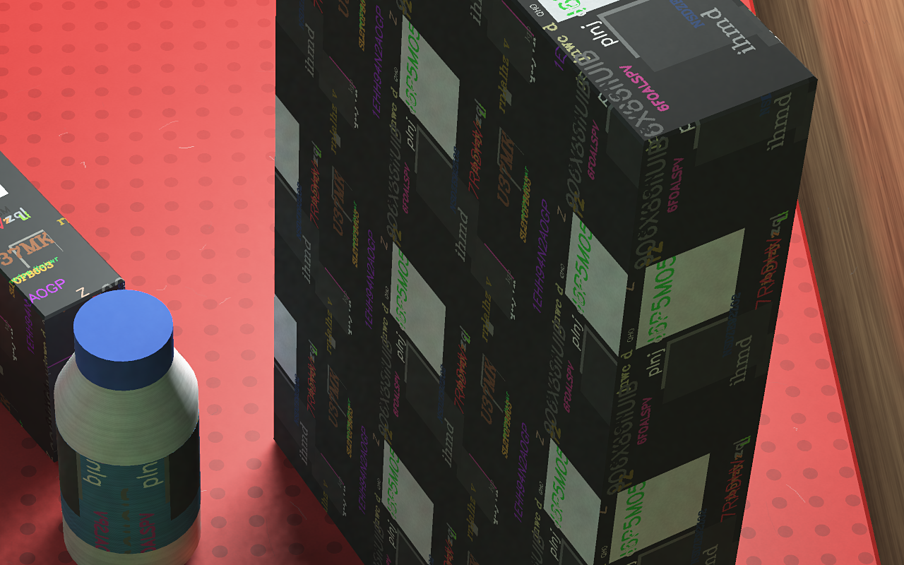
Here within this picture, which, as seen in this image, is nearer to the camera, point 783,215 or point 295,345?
point 783,215

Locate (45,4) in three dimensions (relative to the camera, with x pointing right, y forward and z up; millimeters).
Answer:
(-155, 1197, 106)

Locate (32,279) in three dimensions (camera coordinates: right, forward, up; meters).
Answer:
(-0.133, 0.998, 0.001)

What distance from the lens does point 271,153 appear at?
3.756ft

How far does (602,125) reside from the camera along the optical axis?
2.473 feet

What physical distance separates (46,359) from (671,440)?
253 mm

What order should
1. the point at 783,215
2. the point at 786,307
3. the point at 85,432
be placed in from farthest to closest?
the point at 786,307
the point at 85,432
the point at 783,215

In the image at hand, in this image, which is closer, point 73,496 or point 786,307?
point 73,496

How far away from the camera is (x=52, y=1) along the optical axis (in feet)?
3.931

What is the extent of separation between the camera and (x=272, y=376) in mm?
1068

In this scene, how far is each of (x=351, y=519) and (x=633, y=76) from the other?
0.956 ft

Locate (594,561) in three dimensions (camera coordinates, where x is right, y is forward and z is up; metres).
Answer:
(0.038, 0.849, -0.075)

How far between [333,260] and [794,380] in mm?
208

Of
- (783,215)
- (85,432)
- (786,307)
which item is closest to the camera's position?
(783,215)

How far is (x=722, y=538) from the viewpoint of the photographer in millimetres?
877

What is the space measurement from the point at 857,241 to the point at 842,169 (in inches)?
1.37

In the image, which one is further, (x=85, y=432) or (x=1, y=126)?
(x=1, y=126)

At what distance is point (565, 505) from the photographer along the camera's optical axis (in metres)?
0.852

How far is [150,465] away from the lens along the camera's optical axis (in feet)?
3.162

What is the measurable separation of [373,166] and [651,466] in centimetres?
12.4

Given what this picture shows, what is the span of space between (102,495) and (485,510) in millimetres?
136

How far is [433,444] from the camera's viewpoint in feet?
3.025

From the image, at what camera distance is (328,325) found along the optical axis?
0.964m
